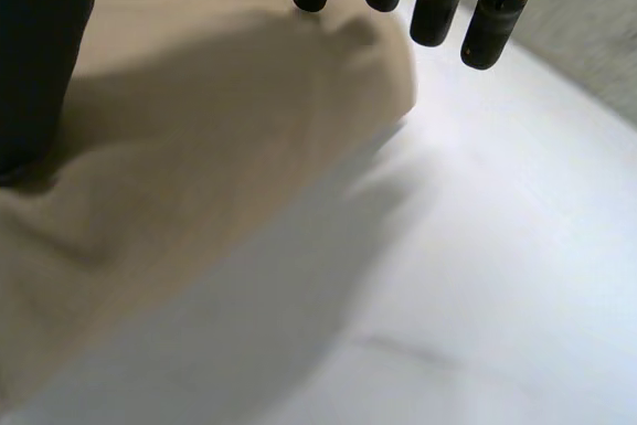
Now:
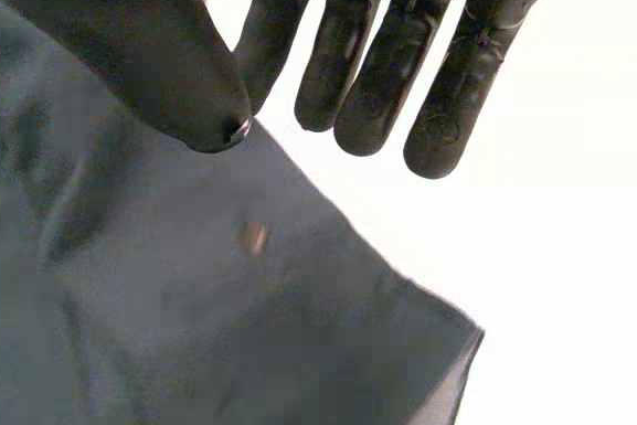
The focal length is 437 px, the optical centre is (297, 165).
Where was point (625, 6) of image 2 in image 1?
out of view
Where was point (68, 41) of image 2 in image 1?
on the gripper
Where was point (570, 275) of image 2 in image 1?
[521, 102]
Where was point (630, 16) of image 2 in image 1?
out of view
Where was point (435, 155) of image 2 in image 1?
moved
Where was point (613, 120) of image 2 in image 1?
out of view
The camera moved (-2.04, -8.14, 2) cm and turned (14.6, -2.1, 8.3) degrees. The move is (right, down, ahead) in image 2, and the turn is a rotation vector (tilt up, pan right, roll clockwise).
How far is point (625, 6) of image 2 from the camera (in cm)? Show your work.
Same point in image 1: out of view, so can't triangulate
Depth by eye ~ 46.4 cm
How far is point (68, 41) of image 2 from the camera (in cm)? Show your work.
Same point in image 1: it moves with the camera, so can't triangulate
Depth by eye ~ 7.1 cm
